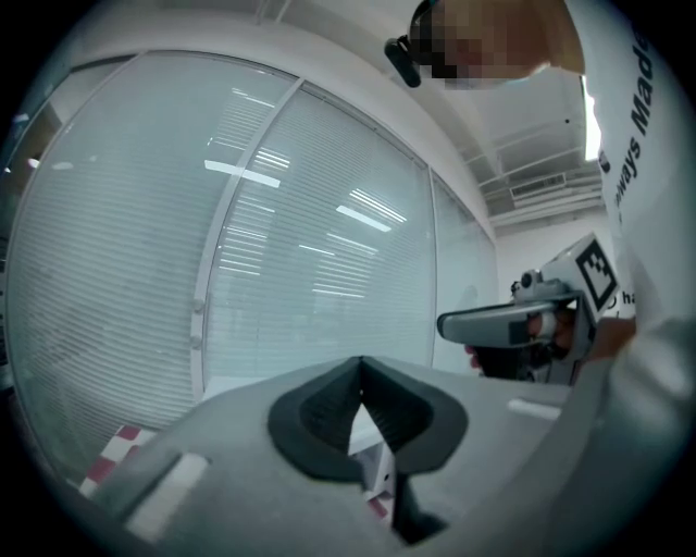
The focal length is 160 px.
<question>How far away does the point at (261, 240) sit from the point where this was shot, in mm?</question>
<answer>Roughly 534 mm</answer>
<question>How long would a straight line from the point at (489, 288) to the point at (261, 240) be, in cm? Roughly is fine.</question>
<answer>Roughly 286 cm</answer>
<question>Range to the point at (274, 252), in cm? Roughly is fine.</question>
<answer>Roughly 56 cm</answer>
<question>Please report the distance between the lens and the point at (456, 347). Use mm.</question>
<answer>Roughly 1254 mm</answer>
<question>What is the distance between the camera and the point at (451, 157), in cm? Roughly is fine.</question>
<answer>Roughly 178 cm</answer>
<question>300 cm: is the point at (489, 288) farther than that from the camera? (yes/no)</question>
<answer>No</answer>
